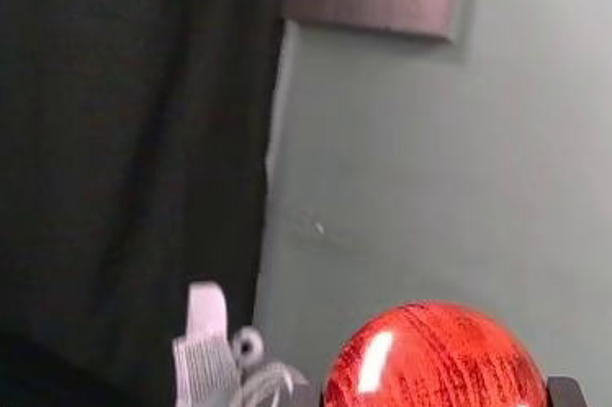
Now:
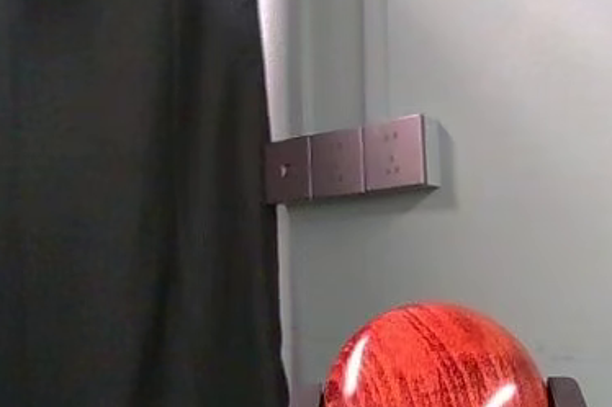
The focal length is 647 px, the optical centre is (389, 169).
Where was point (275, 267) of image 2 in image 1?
[276, 79]
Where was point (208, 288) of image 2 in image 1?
[214, 85]
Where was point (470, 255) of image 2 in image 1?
[465, 109]
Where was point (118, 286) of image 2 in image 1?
[133, 65]
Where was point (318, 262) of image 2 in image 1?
[318, 83]
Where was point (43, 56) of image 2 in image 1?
out of view
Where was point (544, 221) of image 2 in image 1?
[541, 94]
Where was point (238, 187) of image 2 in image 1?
out of view
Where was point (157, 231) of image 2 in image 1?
[177, 20]
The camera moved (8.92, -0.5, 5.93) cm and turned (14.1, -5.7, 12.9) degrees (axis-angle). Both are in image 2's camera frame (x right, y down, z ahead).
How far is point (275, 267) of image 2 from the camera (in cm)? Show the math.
Match in image 1: (276, 79)
Lens distortion: small
Corrected for the turn = (276, 79) rotated by (-14.1, 5.7, -12.9) degrees = (342, 258)
Disparity in x = 342 − 275 = 67 px
Pixels from centre = 342 − 389 = -47 px
Depth = (focal length × move right − pixels from centre × move ahead) / disparity = (647 × 8.92 − (-47) × 5.93) / 67 = (5771.24 − (-278.71)) / 67 = 6049.95 / 67 = 90.3 cm
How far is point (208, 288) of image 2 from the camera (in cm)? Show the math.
Match in image 1: (214, 85)
Lens distortion: small
Corrected for the turn = (214, 85) rotated by (-14.1, 5.7, -12.9) degrees = (284, 277)
Disparity in x = 284 − 208 = 76 px
Pixels from centre = 284 − 389 = -105 px
Depth = (focal length × move right − pixels from centre × move ahead) / disparity = (647 × 8.92 − (-105) × 5.93) / 76 = (5771.24 − (-622.65)) / 76 = 6393.89 / 76 = 84.1 cm
